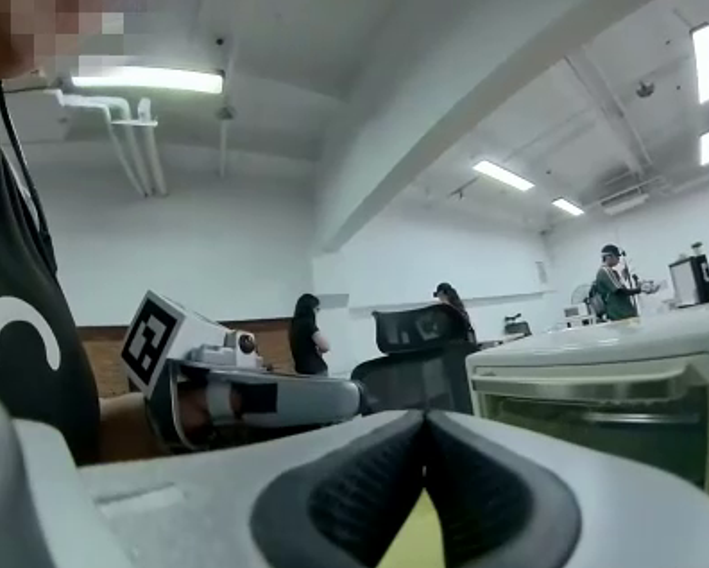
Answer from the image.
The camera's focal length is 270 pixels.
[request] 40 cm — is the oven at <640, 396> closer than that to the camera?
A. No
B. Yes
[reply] B
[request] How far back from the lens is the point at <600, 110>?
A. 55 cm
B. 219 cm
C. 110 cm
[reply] B
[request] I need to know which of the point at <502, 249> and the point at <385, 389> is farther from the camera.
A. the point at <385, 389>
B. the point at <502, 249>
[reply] B
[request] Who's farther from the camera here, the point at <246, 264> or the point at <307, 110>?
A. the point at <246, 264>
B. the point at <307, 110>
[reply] A
